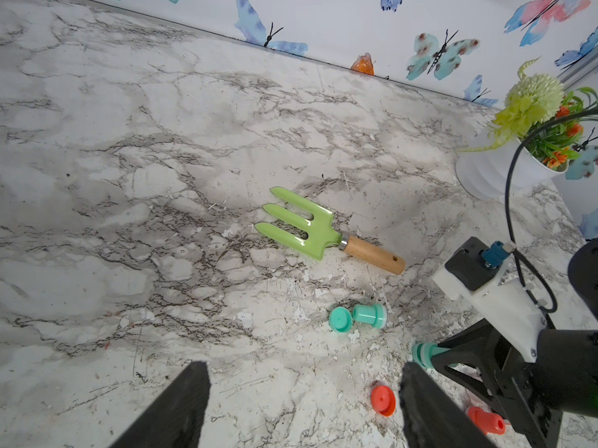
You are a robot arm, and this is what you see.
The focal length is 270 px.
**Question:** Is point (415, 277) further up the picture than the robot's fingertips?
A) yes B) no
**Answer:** A) yes

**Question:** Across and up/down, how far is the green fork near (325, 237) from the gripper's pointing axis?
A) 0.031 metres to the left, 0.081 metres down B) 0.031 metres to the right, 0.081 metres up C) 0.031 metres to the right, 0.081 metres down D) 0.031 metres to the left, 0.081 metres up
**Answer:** C) 0.031 metres to the right, 0.081 metres down

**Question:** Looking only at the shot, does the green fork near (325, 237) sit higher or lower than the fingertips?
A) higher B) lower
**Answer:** A) higher

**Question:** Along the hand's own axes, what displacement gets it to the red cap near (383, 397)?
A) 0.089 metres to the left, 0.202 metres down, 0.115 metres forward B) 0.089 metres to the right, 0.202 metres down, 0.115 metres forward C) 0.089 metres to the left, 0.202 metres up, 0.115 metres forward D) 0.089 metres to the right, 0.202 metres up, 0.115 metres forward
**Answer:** B) 0.089 metres to the right, 0.202 metres down, 0.115 metres forward

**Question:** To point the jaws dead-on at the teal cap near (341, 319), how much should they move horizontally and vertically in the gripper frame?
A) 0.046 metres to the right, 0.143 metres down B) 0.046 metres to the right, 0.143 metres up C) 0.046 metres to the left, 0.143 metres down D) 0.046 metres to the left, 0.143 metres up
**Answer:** A) 0.046 metres to the right, 0.143 metres down

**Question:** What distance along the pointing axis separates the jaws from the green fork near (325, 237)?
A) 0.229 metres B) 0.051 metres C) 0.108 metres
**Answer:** A) 0.229 metres

